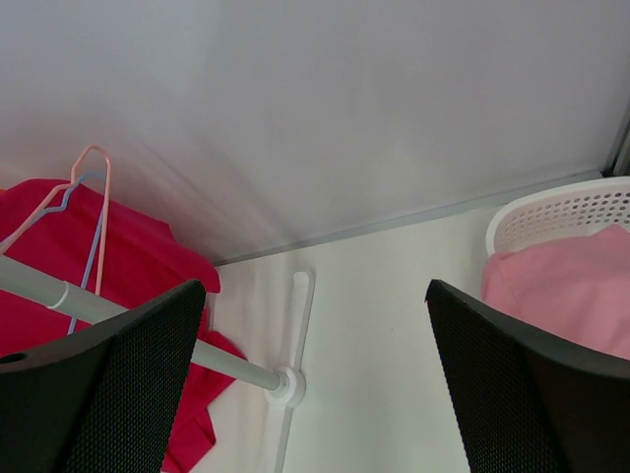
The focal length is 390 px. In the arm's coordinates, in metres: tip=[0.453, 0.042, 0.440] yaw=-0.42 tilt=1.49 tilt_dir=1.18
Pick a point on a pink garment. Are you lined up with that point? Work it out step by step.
Pink garment: at (565, 286)
Going straight down, the gripper lands at: (441, 431)
Error right in the image ≈ 0.158 m
Error up in the image ≈ 0.111 m
Image right, in the arm's axes = (cos(yaw), sin(yaw)) = (cos(-0.42), sin(-0.42)) = (0.913, -0.408)
Image up, in the arm's axes = (-sin(yaw), cos(yaw)) = (0.408, 0.913)
Move = error right · image right + error up · image up = 0.158 · (0.913, -0.408) + 0.111 · (0.408, 0.913) = (0.190, 0.037) m
New position = tip + move = (0.453, 0.042) + (0.190, 0.037) = (0.643, 0.079) m
Length of the move = √(0.190² + 0.037²) = 0.194 m
Lined up (within 0.02 m)? 0.194 ≥ 0.02, so no
